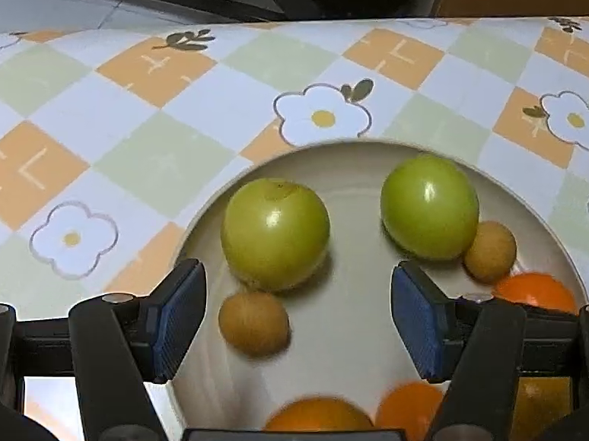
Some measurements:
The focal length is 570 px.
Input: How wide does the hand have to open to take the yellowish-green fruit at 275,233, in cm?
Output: 4.5 cm or so.
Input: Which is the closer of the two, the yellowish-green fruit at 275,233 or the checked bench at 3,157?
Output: The yellowish-green fruit, by the look of it.
